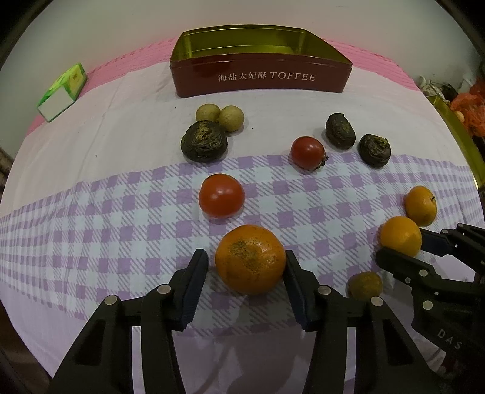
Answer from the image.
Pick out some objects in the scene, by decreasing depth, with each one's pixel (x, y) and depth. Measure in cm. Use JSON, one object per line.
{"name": "small green round fruit", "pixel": [211, 112], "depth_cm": 15.4}
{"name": "brown metal toffee tin", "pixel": [213, 59], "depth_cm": 15.2}
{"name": "small green round fruit", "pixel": [231, 117], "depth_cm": 15.1}
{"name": "red tomato", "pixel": [307, 152], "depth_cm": 13.6}
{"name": "red tomato", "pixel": [221, 195], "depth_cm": 11.7}
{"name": "small green round fruit", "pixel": [363, 286], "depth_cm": 10.1}

